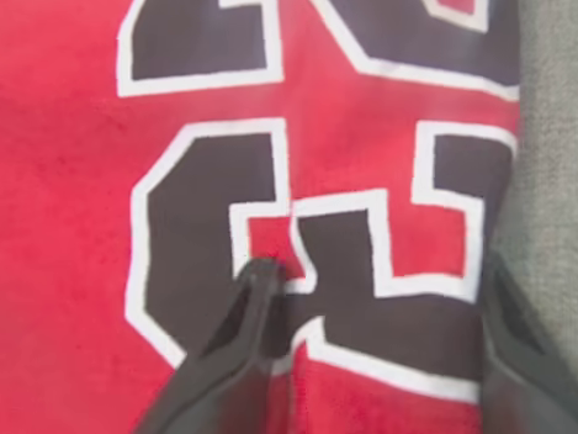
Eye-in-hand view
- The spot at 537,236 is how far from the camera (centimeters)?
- Approximately 9.6 cm.
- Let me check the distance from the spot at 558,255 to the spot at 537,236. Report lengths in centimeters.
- Approximately 0.5 cm.
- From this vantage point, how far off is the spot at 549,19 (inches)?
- Approximately 4.3 in.
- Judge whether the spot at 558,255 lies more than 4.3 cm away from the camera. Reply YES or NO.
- YES.
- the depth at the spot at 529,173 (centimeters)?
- Approximately 10.0 cm.
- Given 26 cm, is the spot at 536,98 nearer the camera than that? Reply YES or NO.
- YES.
